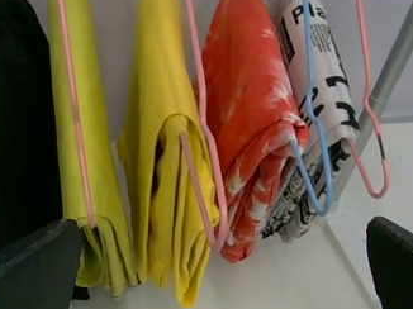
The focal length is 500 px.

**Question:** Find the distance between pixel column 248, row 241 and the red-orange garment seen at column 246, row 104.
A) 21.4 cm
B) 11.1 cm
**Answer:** A

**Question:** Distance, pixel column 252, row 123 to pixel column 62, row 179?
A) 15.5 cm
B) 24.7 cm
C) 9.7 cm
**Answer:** A

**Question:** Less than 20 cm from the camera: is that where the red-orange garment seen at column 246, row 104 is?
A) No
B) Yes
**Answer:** A

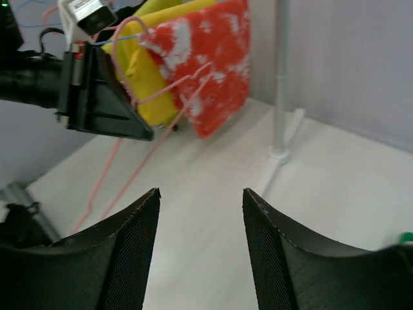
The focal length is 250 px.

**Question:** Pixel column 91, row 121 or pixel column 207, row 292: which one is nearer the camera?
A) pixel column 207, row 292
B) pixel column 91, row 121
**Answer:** B

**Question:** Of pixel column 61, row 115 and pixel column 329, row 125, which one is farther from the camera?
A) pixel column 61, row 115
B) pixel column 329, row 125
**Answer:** B

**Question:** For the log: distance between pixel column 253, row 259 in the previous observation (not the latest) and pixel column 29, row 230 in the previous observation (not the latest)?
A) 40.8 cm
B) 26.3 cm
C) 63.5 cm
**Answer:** A

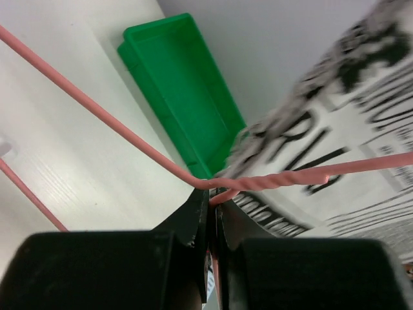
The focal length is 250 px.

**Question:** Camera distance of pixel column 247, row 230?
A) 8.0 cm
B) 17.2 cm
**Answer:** A

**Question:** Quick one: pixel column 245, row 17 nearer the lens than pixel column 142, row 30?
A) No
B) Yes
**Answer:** A

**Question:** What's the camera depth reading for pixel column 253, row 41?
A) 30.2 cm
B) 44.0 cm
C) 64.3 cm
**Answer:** C

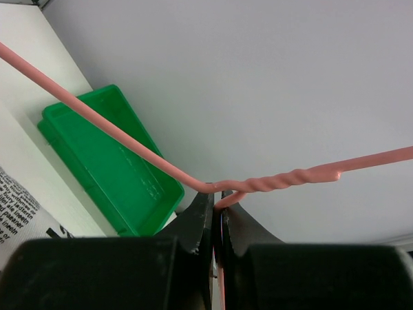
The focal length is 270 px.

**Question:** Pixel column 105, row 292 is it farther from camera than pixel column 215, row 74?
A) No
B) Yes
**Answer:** A

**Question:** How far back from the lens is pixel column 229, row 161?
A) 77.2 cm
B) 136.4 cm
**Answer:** A

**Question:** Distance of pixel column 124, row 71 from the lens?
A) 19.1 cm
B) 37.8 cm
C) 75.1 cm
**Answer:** C

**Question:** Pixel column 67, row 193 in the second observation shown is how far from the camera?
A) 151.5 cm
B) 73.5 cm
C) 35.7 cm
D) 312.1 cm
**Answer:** B

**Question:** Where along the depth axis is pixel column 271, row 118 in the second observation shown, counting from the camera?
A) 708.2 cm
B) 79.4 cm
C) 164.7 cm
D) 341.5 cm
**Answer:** B

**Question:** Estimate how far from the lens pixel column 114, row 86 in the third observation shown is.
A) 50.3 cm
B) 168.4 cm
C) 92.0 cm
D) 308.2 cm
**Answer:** A

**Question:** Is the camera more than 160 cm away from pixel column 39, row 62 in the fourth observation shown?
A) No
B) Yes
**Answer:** A

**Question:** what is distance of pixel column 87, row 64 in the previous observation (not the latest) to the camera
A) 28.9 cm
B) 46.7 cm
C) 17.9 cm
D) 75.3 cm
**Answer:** B

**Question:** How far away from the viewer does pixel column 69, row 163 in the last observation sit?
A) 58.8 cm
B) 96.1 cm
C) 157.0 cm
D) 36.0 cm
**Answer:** A

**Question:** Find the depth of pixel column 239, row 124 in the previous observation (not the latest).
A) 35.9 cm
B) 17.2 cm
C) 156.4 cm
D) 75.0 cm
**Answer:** D

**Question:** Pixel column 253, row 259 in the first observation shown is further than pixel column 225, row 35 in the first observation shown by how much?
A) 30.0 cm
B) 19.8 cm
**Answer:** B

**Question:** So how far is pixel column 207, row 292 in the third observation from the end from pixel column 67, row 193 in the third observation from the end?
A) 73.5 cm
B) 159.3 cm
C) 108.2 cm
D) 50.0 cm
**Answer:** D

